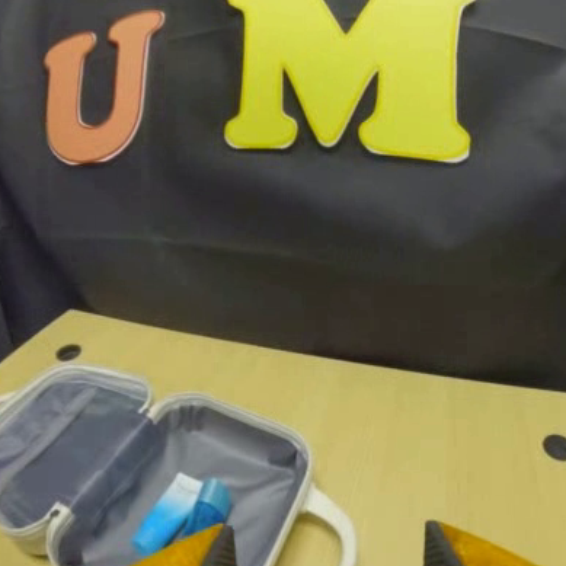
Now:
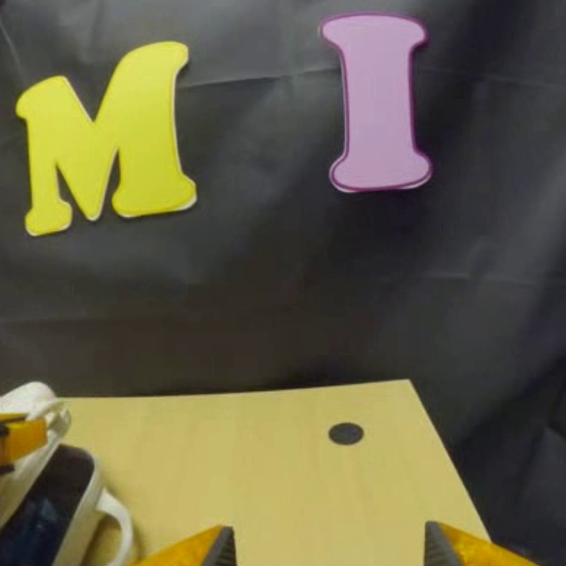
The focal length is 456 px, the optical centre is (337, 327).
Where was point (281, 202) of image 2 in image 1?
[560, 186]
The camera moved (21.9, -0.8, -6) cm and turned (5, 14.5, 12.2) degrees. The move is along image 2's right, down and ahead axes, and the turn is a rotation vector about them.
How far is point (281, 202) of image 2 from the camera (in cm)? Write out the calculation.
In image 1: (560, 186)
Lens distortion: too large to triangulate
Depth ≈ 68.6 cm
